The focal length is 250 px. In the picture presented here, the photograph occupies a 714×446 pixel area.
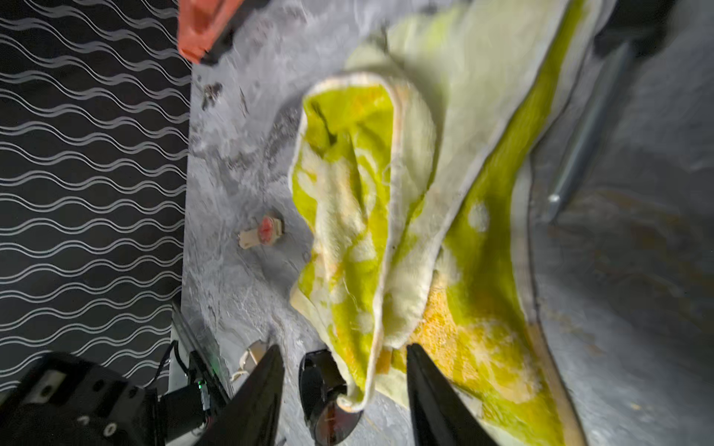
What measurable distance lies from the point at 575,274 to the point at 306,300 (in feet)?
0.561

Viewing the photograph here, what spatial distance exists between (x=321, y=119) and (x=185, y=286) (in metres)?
0.562

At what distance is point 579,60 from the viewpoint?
0.111m

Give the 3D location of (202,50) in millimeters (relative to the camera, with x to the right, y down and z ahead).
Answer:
(-221, -242, 386)

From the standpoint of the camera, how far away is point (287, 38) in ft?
0.902

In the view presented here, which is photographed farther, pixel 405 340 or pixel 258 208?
pixel 258 208

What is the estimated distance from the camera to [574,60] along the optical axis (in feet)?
0.369

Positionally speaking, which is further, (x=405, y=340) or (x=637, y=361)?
(x=405, y=340)

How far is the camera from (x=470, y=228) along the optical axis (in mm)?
126

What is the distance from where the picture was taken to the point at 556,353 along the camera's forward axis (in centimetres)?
11.5

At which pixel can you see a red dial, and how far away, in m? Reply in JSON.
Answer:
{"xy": [266, 229], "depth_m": 0.280}

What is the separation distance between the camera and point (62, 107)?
18.66 inches

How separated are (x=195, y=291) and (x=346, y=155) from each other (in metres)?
0.496

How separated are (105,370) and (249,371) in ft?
0.416

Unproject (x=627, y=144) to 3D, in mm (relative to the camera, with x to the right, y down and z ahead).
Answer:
(114, -28, 101)

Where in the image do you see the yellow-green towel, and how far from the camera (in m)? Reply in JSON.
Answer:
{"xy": [386, 201], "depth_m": 0.153}

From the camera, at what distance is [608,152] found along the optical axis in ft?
0.341

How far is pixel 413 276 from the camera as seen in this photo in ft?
0.487
